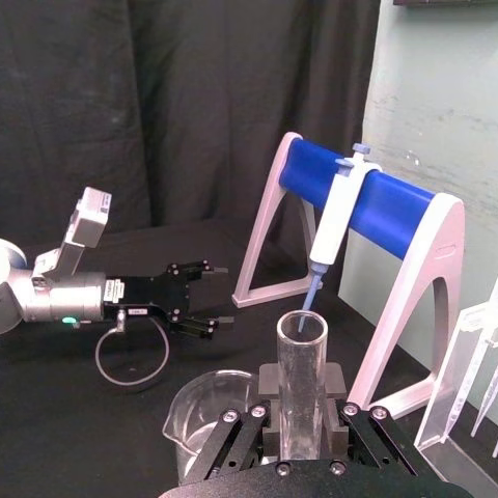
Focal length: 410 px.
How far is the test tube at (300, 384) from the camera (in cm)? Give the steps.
Real span ≈ 1.5 cm
Opposite edges: (279, 384), (324, 384)
Span in the image = 324 − 279 = 45 px
Distance = focal length × real span ÷ span in the image = 410 × 1.5 ÷ 45 = 13.7 cm
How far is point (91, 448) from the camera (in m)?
0.424
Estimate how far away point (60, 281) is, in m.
0.442
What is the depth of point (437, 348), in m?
0.487
